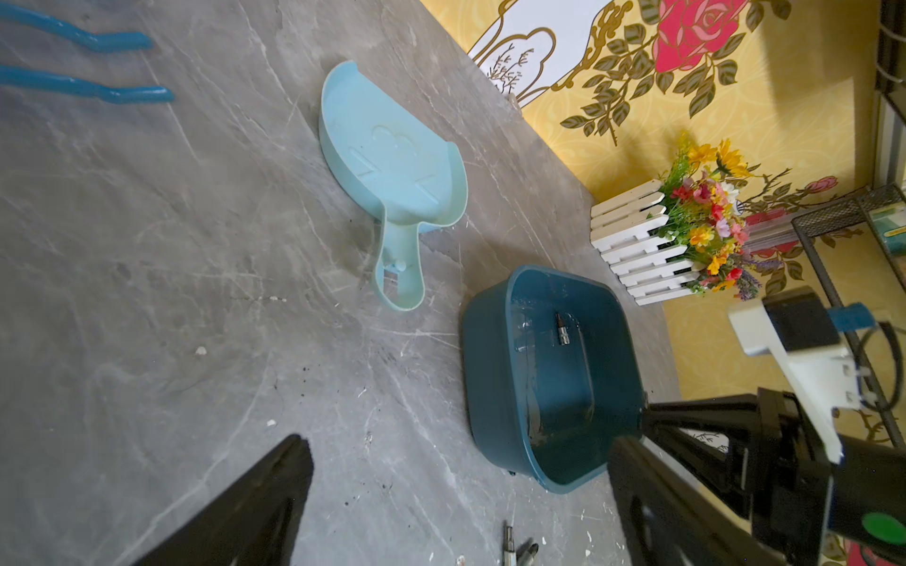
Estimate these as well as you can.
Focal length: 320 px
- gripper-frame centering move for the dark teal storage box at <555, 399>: 11.4 centimetres right, then 19.4 centimetres down
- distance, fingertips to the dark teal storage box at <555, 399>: 30.0 centimetres
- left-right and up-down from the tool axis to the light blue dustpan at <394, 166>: 5.5 centimetres left, then 4.1 centimetres up
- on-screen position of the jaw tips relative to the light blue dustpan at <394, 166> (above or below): below
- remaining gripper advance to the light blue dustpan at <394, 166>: 23.3 centimetres
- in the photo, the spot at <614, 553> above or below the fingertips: below
